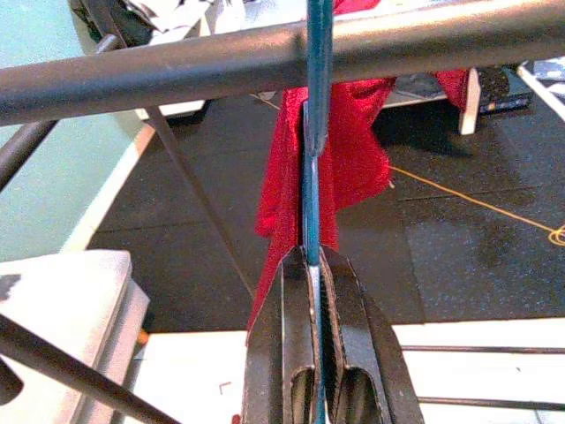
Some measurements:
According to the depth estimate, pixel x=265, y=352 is seven centimetres from the camera.
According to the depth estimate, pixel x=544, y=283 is ninety centimetres from the camera.
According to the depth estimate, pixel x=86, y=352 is seventy-three centimetres from the camera.
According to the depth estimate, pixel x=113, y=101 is eleven centimetres from the camera.
